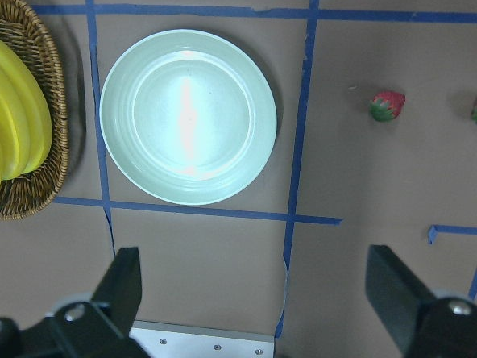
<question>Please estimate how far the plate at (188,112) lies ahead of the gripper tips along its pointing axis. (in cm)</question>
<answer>28.3</answer>
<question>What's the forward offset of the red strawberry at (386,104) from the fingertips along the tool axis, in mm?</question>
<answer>242</answer>
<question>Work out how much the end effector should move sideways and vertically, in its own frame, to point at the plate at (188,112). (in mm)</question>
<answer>left by 60; up by 39</answer>
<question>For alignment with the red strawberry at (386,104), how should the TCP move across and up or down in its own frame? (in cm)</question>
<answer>right by 14.7; up by 5.1</answer>
